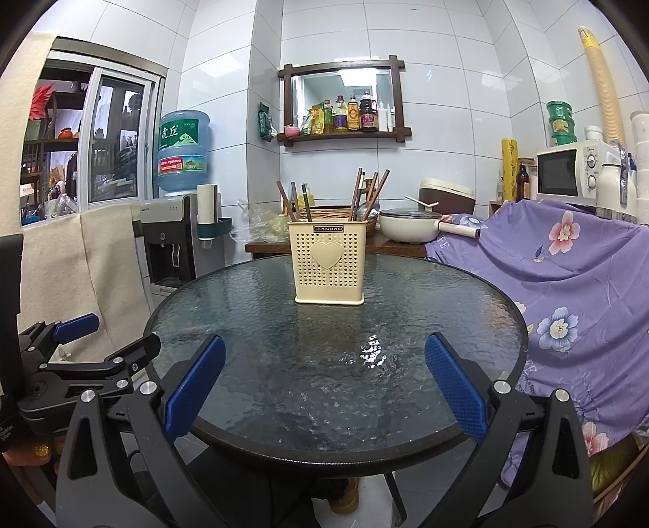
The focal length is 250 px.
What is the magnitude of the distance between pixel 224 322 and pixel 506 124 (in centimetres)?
174.7

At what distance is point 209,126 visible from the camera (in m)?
1.04

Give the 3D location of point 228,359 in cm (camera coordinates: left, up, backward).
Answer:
(13.0, -13.2, -30.3)

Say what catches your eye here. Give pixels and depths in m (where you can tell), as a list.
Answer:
- purple floral cloth (568, 276)
- wooden side table (260, 246): 1.104 m
- white pot (410, 226): 0.949 m
- cream perforated utensil holder (329, 263): 0.452 m
- water dispenser (175, 240)
- round glass table (264, 325)

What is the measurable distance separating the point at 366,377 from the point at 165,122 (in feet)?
4.07

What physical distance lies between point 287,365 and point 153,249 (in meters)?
1.07

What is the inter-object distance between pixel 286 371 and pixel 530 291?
2.549 feet

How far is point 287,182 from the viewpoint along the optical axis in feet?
4.82

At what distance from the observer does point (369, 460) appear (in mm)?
156

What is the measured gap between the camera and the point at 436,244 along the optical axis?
0.95 meters

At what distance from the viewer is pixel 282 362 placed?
304mm

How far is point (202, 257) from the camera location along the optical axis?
1.04 metres

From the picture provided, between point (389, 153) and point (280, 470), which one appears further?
point (389, 153)

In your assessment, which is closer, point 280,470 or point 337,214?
point 280,470

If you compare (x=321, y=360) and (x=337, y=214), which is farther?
(x=337, y=214)

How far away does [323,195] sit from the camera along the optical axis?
144.4 cm

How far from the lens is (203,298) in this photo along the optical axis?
1.669ft

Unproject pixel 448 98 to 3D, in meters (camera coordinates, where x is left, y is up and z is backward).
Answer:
(-0.746, 0.976, -1.119)
